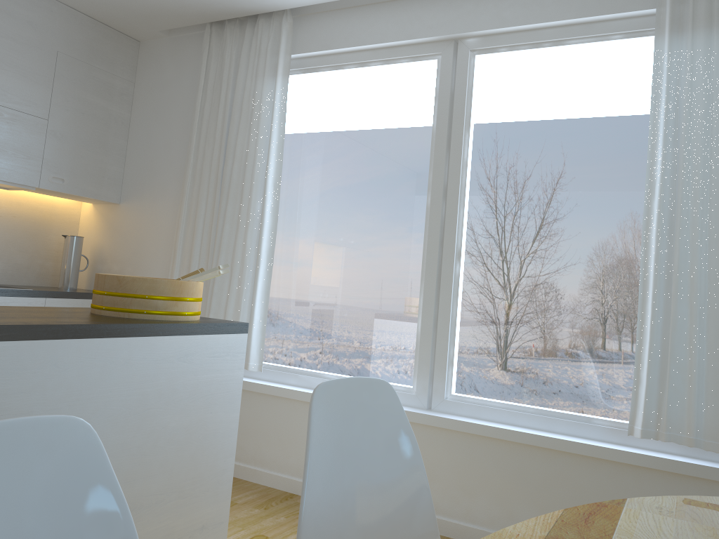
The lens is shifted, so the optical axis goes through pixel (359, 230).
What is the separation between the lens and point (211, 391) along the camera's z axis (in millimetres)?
2163

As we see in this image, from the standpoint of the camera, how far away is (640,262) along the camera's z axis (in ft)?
8.66

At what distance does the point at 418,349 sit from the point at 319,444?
1.87 meters

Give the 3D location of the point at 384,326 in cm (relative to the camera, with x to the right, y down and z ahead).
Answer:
(13, 51, 330)

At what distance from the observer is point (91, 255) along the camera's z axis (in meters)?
4.31

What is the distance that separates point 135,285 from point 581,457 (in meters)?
1.97

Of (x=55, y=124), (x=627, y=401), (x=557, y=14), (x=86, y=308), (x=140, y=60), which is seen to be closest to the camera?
(x=86, y=308)

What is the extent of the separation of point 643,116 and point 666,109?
0.20 metres

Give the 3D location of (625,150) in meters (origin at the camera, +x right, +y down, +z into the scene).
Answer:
(1.22, -0.36, 2.84)

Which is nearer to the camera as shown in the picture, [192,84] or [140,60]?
[192,84]

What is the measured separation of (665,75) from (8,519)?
2753mm

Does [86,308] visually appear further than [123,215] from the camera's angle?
No

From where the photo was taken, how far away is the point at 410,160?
11.0 ft

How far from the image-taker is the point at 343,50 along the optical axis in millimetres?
3557

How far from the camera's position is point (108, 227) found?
14.0 feet

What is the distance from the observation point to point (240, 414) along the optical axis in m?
3.55

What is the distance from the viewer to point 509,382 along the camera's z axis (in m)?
2.95

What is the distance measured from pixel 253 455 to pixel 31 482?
2.81 meters

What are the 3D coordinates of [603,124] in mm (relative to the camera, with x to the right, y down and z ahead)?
(1138, -493, 2898)

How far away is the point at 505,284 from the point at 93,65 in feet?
9.68

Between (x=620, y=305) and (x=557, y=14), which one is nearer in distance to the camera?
(x=620, y=305)

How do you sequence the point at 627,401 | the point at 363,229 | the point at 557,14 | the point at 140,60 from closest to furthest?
the point at 627,401 < the point at 557,14 < the point at 363,229 < the point at 140,60

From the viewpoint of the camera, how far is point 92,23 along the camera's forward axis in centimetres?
401
